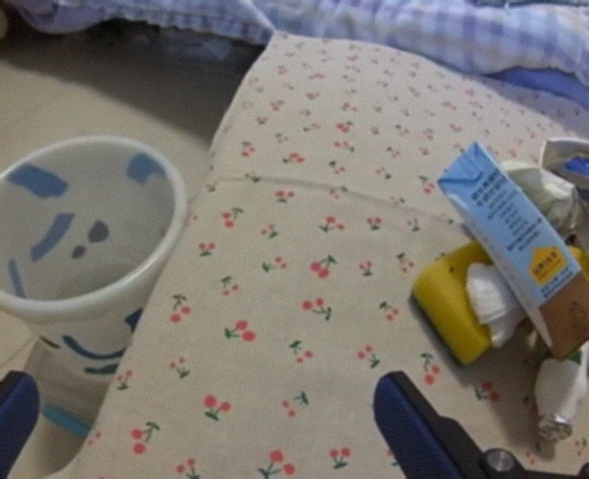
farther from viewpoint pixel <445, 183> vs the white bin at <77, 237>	The white bin at <77, 237>.
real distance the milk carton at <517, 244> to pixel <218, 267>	177 mm.
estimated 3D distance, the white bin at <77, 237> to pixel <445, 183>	374 mm.
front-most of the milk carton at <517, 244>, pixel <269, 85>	The milk carton at <517, 244>.
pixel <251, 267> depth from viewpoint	253 mm.
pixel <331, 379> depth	209 mm.
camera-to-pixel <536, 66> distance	444 mm.
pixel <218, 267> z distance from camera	254 mm.
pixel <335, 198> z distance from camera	296 mm.
